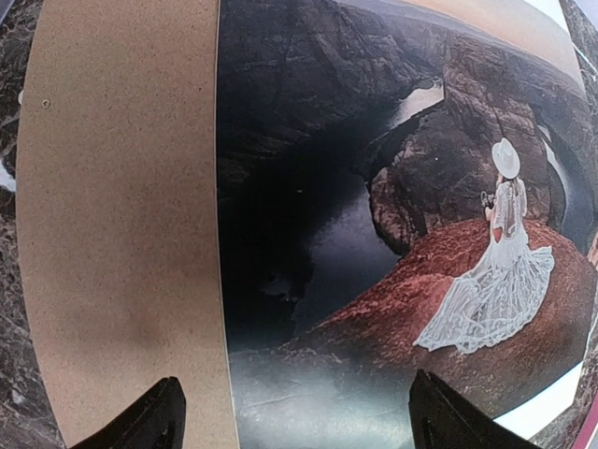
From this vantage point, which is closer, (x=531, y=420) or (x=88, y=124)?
(x=88, y=124)

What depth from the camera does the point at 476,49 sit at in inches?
5.66

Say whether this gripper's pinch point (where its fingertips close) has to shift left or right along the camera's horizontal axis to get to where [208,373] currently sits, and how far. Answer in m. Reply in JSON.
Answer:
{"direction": "left", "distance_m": 0.035}

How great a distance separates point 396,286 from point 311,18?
124mm

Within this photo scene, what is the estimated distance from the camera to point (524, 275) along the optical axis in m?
0.155

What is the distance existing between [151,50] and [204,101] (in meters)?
0.032

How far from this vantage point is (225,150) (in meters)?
0.114

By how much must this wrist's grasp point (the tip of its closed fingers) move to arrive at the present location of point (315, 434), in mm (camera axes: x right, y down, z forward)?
(9, 43, 35)

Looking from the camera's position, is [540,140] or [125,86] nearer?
[125,86]

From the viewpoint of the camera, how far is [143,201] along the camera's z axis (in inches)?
4.27

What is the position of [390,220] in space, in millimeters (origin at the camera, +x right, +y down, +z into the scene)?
(42, -2, 131)

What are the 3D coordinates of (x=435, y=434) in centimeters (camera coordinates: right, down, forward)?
(4.3, 6.1, 7.4)

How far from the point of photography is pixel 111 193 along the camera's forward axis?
0.106m

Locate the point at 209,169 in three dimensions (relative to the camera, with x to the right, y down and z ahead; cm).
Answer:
(-3.0, -2.1, 11.4)

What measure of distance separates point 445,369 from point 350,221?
9.6 centimetres

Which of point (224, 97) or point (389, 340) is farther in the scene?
point (389, 340)

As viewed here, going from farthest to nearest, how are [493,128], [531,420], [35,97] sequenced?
[531,420], [493,128], [35,97]

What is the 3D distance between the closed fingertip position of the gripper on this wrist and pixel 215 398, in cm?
4.4

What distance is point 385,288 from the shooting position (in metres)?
0.132

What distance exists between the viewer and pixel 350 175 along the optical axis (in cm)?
12.6

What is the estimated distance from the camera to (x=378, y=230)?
0.130 meters

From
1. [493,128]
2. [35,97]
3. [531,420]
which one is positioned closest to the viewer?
[35,97]

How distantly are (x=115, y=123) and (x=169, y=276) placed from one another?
0.062m

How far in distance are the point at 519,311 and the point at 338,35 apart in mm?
182

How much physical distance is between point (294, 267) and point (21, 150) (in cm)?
12.3

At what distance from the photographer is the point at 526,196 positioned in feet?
0.505

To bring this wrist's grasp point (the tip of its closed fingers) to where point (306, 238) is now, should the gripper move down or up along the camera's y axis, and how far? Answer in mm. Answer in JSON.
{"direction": "up", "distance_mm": 49}
